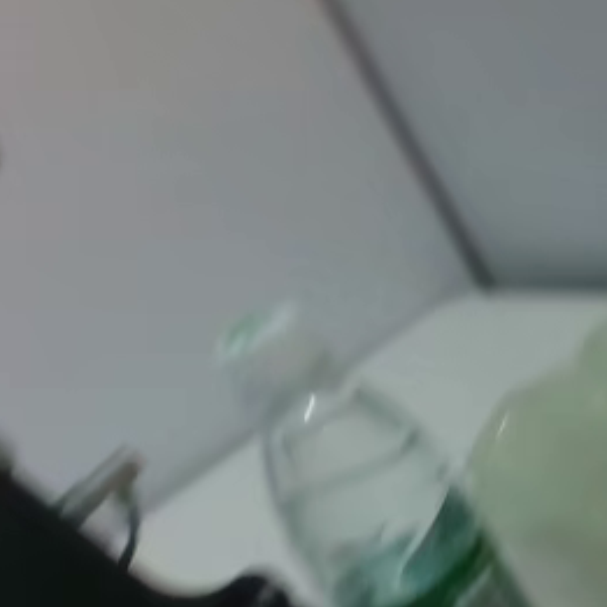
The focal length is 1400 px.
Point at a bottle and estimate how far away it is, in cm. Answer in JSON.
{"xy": [384, 533], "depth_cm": 44.2}
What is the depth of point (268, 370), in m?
0.424
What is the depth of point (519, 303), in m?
0.899
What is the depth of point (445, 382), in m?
0.843
